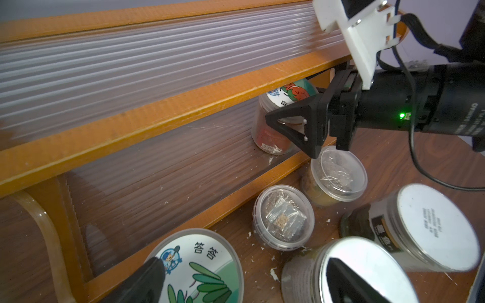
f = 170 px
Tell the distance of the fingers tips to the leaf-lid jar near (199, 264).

6.2 centimetres

